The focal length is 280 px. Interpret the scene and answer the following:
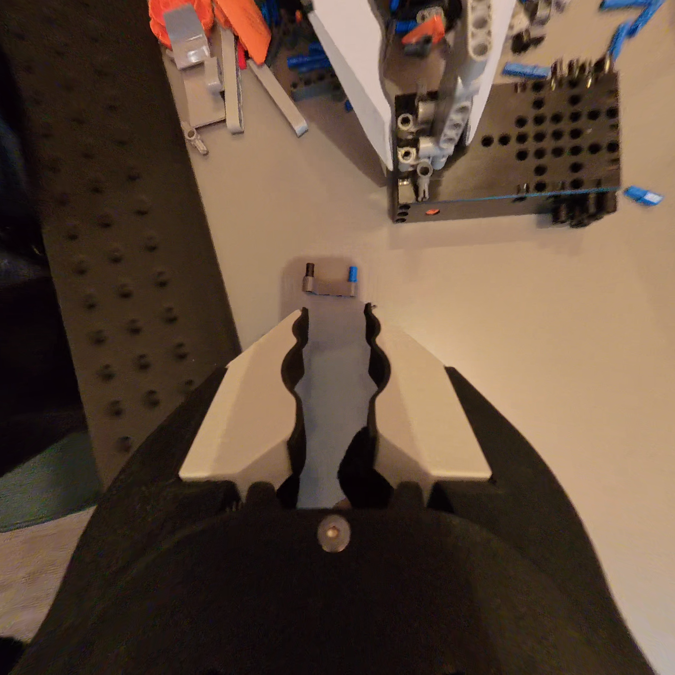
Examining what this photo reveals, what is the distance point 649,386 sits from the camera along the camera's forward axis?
15.4 centimetres

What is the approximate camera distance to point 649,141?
0.506 ft

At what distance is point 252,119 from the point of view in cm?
17.8

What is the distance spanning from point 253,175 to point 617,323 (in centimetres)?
22.8

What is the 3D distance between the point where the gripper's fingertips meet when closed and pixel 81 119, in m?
0.19

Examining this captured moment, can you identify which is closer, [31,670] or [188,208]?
[31,670]

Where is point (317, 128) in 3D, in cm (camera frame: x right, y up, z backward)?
(-1.2, 12.8, -17.4)

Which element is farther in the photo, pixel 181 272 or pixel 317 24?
pixel 181 272

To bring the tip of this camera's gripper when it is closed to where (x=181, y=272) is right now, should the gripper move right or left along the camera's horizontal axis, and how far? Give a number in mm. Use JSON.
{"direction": "left", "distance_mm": 90}

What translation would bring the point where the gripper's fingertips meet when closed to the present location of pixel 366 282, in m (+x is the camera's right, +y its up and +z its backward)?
(0.017, 0.018, -0.018)

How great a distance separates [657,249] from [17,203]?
0.37 metres

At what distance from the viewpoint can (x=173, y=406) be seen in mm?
161

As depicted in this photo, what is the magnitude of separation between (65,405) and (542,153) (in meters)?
0.31

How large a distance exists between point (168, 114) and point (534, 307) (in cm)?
24.7

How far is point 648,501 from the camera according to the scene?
153 millimetres

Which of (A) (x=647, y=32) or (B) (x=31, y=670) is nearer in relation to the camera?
(B) (x=31, y=670)

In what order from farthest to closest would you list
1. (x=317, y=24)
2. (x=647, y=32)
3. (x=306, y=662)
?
(x=647, y=32), (x=317, y=24), (x=306, y=662)

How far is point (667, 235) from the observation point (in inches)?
6.03

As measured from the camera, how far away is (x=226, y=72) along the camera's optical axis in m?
0.17

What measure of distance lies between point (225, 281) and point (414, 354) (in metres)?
0.13

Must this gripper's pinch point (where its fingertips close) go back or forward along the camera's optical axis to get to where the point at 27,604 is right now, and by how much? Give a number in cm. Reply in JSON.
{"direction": "forward", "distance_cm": 82.1}

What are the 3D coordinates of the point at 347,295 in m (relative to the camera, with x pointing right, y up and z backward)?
(0.006, 0.025, -0.168)

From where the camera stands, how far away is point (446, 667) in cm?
3.7

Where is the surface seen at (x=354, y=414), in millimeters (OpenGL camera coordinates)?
(10, -46, -170)

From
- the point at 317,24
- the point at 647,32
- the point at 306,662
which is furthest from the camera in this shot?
the point at 647,32

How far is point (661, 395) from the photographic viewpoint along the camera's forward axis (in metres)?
0.15

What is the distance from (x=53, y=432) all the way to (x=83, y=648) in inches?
8.38
